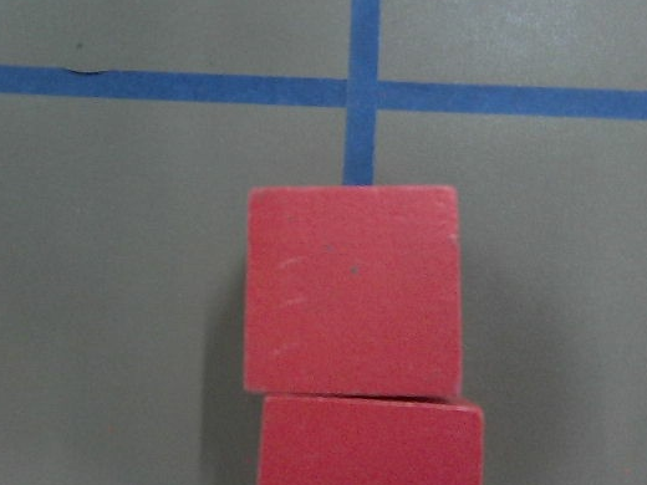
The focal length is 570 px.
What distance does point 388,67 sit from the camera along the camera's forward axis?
0.196m

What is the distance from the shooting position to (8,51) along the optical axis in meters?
0.200

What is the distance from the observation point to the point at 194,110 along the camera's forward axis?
19.6 centimetres

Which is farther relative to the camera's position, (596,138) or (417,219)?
(596,138)

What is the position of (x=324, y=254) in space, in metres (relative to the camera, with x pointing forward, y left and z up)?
(0.138, 0.000, -0.003)

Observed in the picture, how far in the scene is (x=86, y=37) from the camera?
200 mm

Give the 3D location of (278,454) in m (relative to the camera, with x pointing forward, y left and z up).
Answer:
(0.133, 0.011, -0.049)

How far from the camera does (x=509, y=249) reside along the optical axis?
18.8 centimetres

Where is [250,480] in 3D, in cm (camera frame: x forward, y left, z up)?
(18.0, 2.3, -7.5)

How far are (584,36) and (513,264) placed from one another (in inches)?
3.22

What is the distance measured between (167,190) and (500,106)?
116 mm

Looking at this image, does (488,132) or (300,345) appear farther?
(488,132)

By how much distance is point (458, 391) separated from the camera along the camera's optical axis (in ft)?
0.440

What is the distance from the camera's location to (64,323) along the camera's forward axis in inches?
7.41

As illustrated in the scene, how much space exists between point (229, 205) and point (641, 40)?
149 mm

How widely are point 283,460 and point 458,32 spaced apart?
149 millimetres

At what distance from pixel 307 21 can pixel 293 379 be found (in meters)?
0.127

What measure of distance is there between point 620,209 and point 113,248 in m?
0.167

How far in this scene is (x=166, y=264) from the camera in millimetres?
190

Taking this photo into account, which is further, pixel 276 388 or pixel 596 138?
pixel 596 138

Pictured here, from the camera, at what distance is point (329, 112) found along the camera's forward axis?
195mm
